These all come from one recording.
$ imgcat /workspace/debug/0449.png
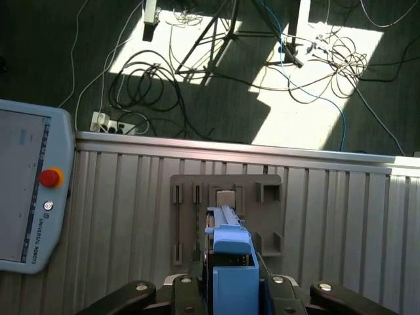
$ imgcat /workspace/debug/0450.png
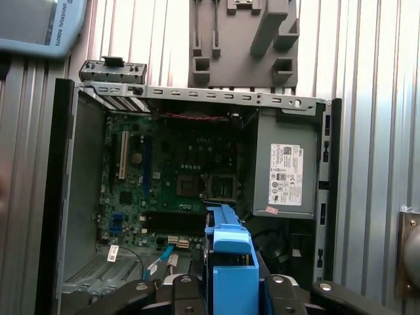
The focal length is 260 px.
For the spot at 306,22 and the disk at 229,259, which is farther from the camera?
spot at 306,22
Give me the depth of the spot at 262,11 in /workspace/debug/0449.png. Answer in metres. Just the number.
1.3
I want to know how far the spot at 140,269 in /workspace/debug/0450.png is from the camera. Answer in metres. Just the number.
0.4
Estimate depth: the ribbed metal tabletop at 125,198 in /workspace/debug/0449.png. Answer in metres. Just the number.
0.5
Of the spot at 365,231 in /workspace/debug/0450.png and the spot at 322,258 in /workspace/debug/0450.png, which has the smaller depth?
spot at 322,258 in /workspace/debug/0450.png
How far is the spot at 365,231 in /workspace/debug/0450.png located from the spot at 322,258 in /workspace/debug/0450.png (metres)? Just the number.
0.2
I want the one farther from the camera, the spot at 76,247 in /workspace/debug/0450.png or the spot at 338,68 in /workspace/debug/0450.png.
spot at 338,68 in /workspace/debug/0450.png
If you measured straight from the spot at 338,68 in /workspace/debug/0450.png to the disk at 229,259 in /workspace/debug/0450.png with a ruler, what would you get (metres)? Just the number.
0.5
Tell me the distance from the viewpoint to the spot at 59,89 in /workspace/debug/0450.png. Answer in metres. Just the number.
0.3
